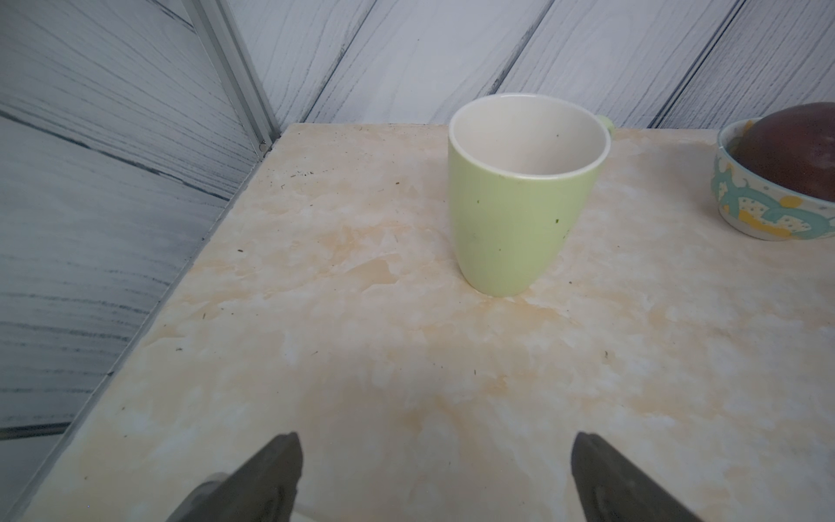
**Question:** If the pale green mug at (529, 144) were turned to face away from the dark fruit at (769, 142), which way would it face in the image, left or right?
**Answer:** left

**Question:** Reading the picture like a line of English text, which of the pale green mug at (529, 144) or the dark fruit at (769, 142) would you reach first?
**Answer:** the pale green mug

